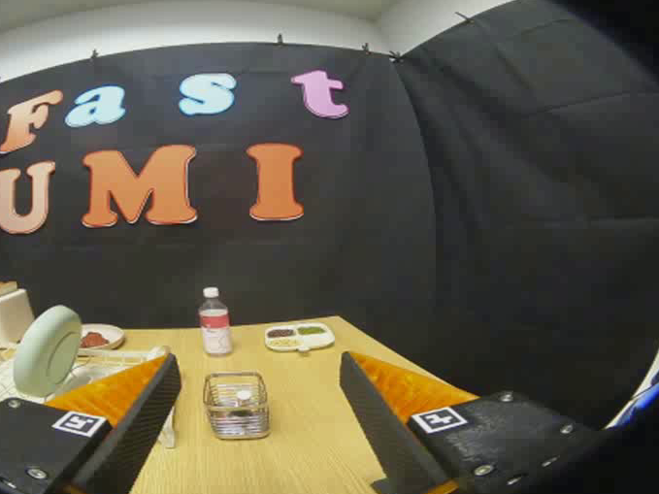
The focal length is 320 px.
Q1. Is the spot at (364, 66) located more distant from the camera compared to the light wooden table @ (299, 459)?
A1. yes

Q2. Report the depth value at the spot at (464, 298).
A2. 96.4 cm

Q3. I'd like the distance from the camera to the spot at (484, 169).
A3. 88.5 cm

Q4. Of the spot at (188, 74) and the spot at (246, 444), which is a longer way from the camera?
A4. the spot at (188, 74)

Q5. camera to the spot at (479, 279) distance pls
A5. 92.2 cm

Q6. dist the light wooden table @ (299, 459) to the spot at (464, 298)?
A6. 81.2 cm

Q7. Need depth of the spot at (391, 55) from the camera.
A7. 104.4 cm

